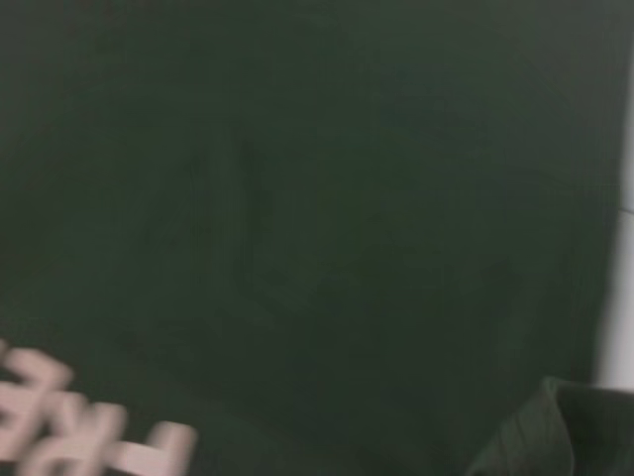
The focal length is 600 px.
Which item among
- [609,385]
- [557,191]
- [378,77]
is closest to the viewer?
[609,385]

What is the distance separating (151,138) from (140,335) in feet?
0.515

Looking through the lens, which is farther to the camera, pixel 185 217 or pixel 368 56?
pixel 368 56

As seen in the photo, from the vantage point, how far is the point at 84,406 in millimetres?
298

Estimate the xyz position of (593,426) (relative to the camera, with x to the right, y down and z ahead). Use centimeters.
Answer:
(12.6, 8.7, 28.2)

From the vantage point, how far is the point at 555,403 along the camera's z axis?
11.41 inches

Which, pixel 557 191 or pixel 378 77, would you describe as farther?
pixel 378 77

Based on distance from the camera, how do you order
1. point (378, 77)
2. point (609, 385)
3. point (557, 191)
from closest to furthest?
point (609, 385)
point (557, 191)
point (378, 77)

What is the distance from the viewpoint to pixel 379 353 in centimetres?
31.0

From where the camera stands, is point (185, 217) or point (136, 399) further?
point (185, 217)

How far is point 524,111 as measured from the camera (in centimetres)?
41.9

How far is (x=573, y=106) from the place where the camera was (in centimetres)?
41.9

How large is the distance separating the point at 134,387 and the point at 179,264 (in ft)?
0.259

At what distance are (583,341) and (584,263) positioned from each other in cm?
5.0

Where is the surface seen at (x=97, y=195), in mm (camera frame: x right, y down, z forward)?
(-145, -28, 389)

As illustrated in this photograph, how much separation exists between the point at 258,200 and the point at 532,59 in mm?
237

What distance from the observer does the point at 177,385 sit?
0.995ft

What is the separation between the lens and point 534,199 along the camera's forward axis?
369 mm

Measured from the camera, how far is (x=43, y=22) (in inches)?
20.00

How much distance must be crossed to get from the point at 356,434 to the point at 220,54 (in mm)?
318

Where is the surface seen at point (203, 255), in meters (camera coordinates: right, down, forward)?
(-0.071, 0.010, 0.356)

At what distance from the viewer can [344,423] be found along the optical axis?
0.945ft

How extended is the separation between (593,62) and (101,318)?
383 millimetres
